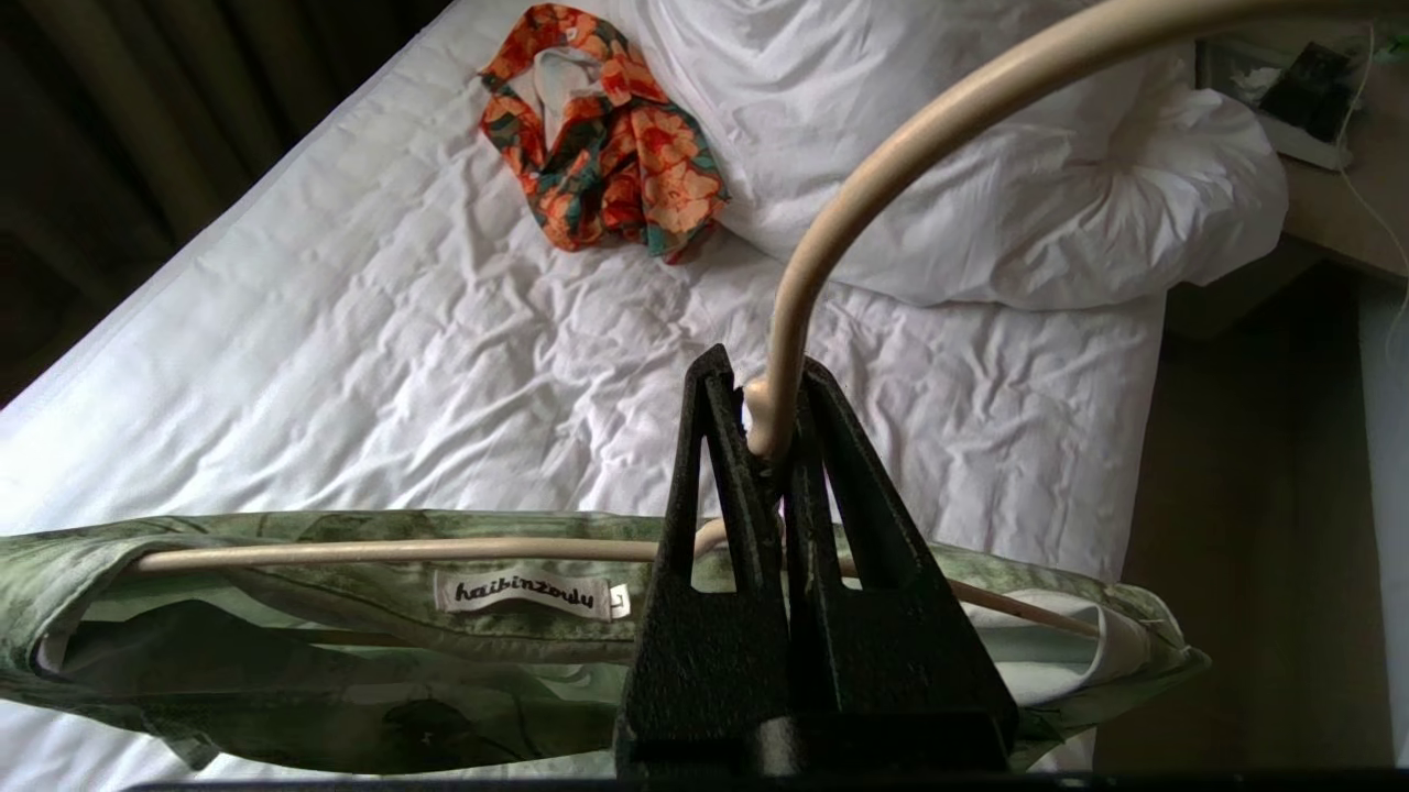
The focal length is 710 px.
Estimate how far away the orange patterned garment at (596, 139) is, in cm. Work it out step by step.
Real size ≈ 22.4 cm
Edge pixels: (526, 196), (660, 89)
Size in pixels = √((660 - 526)² + (196 - 89)²) = 171 px
Depth = focal length × real size / size in pixels = 710 × 22.4 / 171 = 93.0 cm
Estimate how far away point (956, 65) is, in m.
0.778
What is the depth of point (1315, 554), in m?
1.356
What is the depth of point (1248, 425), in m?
1.659
